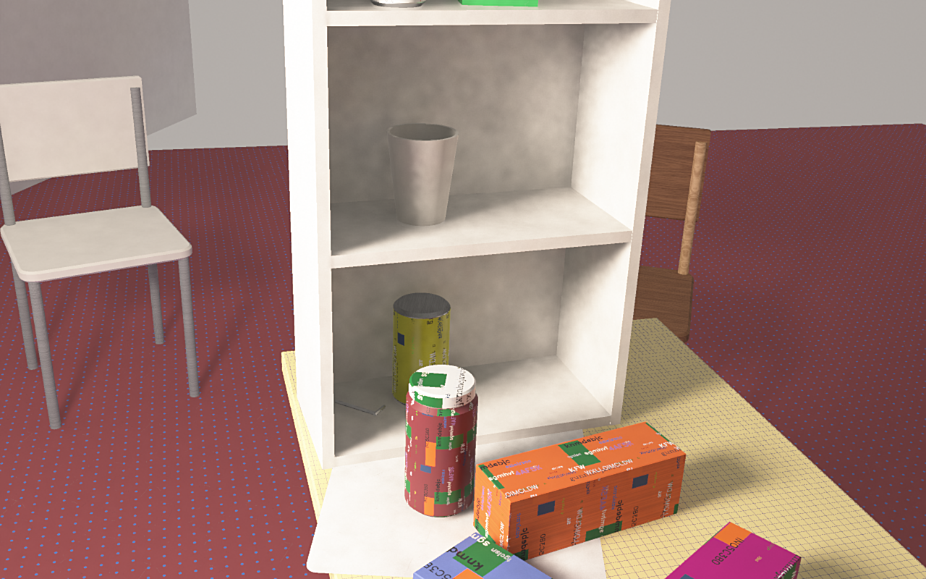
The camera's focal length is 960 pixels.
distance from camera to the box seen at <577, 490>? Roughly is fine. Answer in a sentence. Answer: Its depth is about 89 centimeters.
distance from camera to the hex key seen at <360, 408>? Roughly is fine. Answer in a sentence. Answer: Its depth is about 111 centimeters.
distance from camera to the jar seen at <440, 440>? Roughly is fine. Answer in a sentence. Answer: Its depth is about 91 centimeters.
